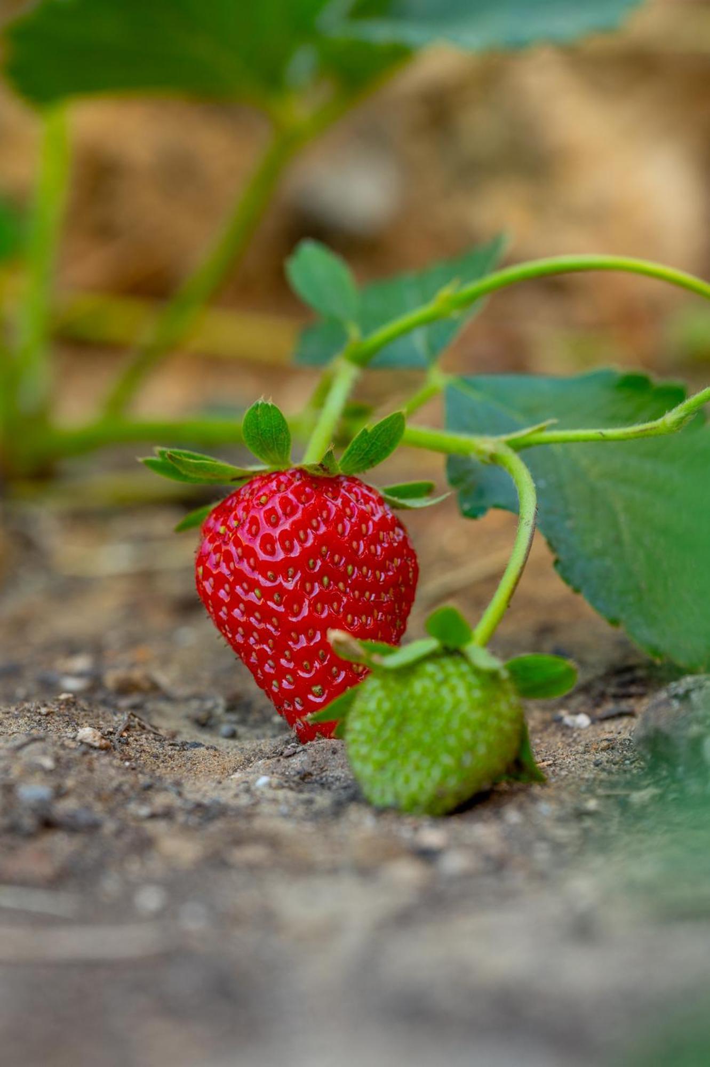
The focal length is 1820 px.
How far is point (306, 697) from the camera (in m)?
0.247
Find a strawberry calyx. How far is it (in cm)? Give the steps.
Pixel: (278, 458)
Endpoints: (142, 462), (447, 494)
Size in the image = sqrt((447 - 142)**2 + (494 - 462)**2) = 307 px
True size ~ 4.2 cm
Depth = focal length * true size / size in the image = 1820 * 4.2 / 307 = 24.9 cm
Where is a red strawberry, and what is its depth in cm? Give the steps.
Pixel: (305, 582)
Endpoints: (303, 738), (305, 471)
Size in the image = sqrt((305 - 303)**2 + (738 - 471)**2) = 267 px
True size ~ 3.6 cm
Depth = focal length * true size / size in the image = 1820 * 3.6 / 267 = 24.5 cm
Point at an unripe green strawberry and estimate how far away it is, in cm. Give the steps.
Pixel: (434, 733)
Endpoints: (351, 761), (521, 705)
Size in the image = sqrt((521 - 351)**2 + (761 - 705)**2) = 179 px
True size ~ 2.2 cm
Depth = focal length * true size / size in the image = 1820 * 2.2 / 179 = 22.4 cm
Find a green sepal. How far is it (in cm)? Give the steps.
Pixel: (205, 466)
Endpoints: (158, 454), (252, 477)
Size in the image = sqrt((252 - 158)**2 + (477 - 454)**2) = 97 px
True size ~ 1.3 cm
Depth = focal length * true size / size in the image = 1820 * 1.3 / 97 = 24.4 cm
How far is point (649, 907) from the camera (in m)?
0.192
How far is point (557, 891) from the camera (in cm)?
19.8
